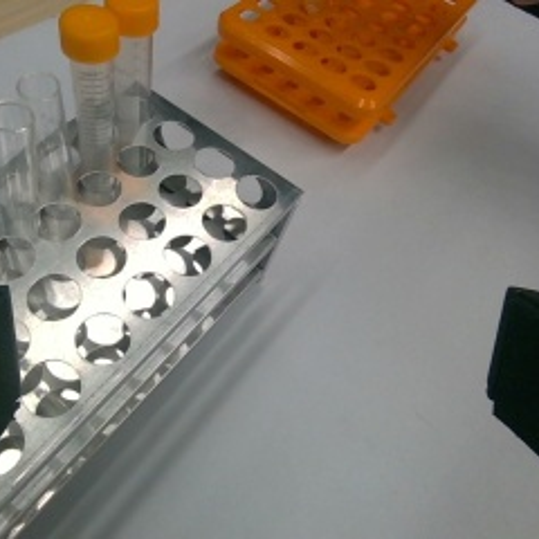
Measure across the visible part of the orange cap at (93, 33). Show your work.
Physical span ≈ 1.9 cm
Edge pixels: (61, 33), (117, 33)
Span in the image = 117 - 61 = 56 px
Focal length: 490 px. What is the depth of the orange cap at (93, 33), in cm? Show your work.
Distance from the camera = focal length * physical span / span in the image = 490 * 1.9 / 56 = 16.6 cm
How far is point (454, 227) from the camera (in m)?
0.325
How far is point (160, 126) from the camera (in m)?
0.228
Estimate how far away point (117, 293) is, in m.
0.176
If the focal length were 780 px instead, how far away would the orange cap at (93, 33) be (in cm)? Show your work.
Distance from the camera = focal length * physical span / span in the image = 780 * 1.9 / 56 = 26.5 cm
